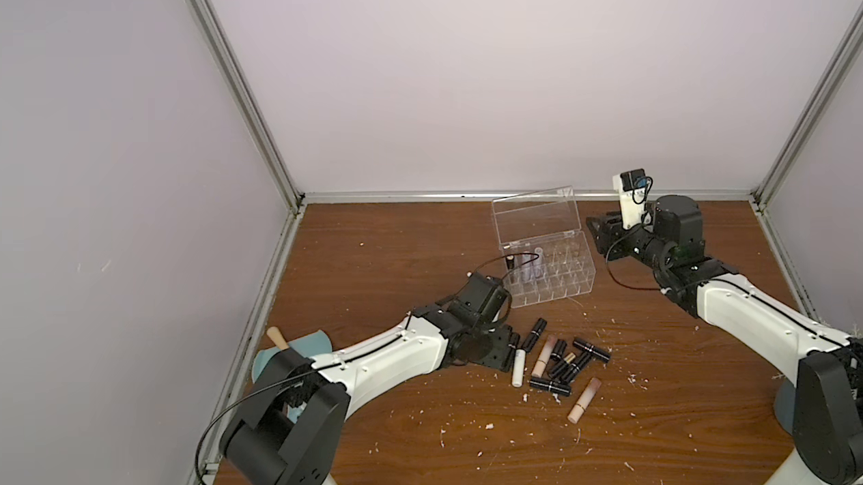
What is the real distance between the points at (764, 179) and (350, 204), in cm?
103.9
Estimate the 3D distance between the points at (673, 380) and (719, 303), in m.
0.368
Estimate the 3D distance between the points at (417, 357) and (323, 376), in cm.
12.8
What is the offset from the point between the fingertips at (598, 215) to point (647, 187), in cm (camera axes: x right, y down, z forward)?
5.1, -3.6, -12.9
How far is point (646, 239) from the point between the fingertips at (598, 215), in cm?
14.6
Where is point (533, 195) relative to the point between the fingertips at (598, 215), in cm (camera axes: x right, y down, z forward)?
-10.8, -4.8, 13.7
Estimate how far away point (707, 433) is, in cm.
86.3
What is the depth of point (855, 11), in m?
0.913
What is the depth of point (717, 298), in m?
0.619
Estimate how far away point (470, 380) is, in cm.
93.3
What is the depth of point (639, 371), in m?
0.936
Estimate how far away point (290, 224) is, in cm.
126.1
